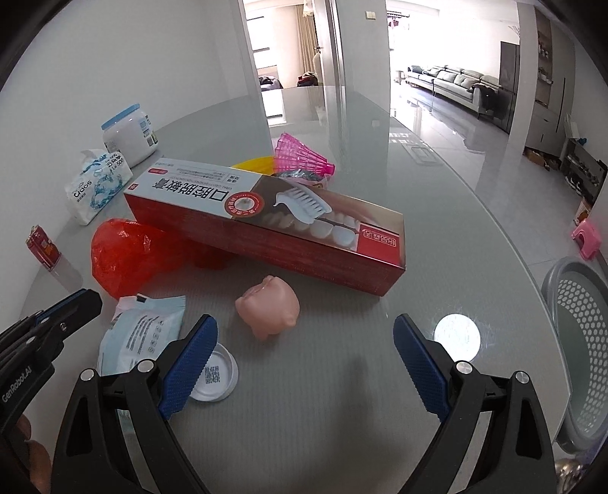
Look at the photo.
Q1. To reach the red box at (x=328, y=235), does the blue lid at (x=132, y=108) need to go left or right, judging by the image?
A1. right

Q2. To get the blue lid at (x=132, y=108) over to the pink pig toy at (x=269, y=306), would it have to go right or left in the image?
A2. right

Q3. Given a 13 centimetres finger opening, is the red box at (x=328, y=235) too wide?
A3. nope

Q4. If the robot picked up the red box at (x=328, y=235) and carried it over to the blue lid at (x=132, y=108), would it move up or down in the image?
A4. up

